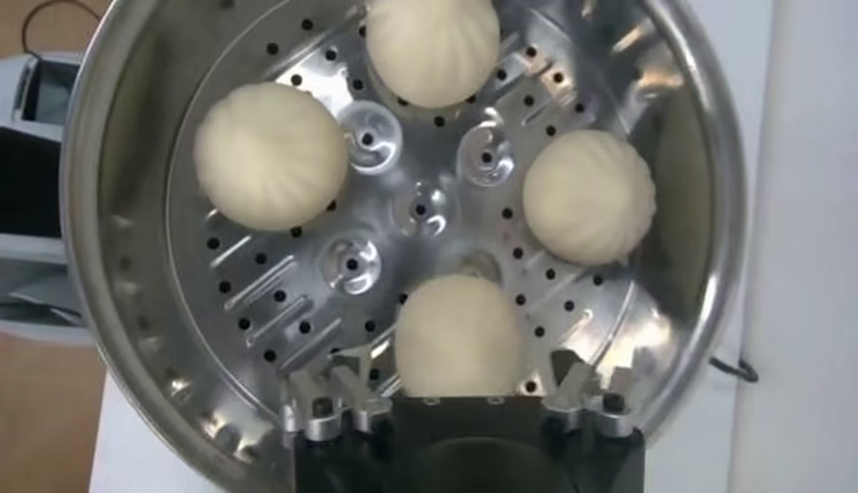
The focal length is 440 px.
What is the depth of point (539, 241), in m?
0.261
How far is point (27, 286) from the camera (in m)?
0.828
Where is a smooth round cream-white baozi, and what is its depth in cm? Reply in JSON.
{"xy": [270, 152], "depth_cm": 20.9}
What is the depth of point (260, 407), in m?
0.239
